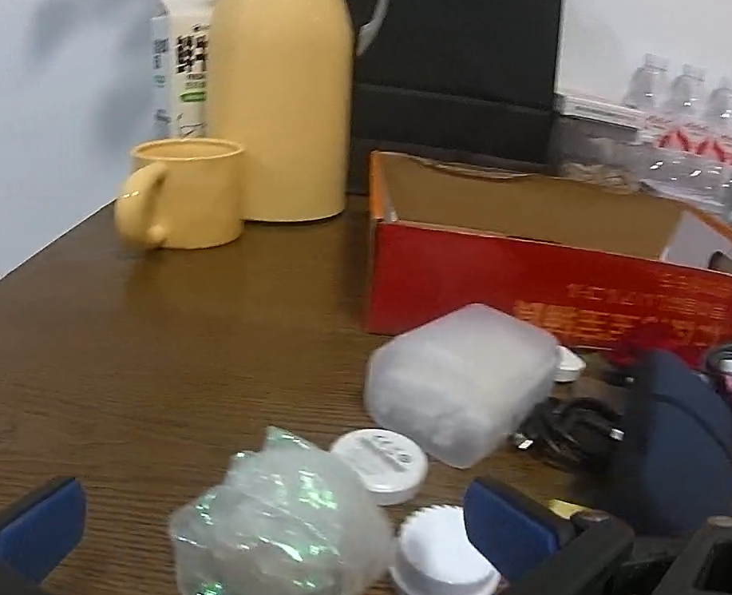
- How far does the camera sit from pixel (683, 17)?
- Estimated at 27 in.
- How far does the camera sit from pixel (80, 291)?
- Estimated at 15 in.
- How far does the camera sit from pixel (162, 93)?
- Estimated at 24 in.
- How far does the camera sit from pixel (385, 587)?
- Estimated at 8 in.
- How far does the camera sit from pixel (714, 23)?
- Estimated at 27 in.
- How far does the camera sit from pixel (390, 501)?
- Estimated at 9 in.
